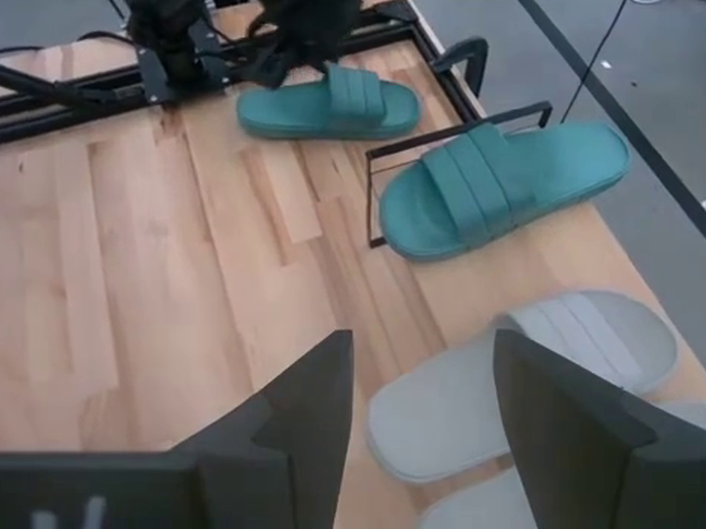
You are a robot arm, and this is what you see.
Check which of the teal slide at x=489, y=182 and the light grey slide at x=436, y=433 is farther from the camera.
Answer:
The teal slide is deeper.
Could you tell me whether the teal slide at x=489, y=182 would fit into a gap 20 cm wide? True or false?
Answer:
True.
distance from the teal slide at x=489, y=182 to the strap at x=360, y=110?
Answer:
approx 29.6 cm
